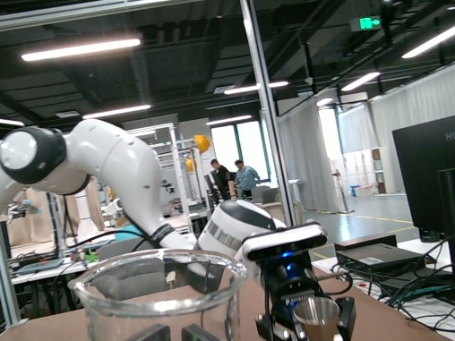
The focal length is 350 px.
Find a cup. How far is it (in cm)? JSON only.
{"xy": [162, 308], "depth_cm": 9.1}
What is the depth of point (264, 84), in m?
1.39
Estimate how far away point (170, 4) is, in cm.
135.5
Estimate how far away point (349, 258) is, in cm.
121.2
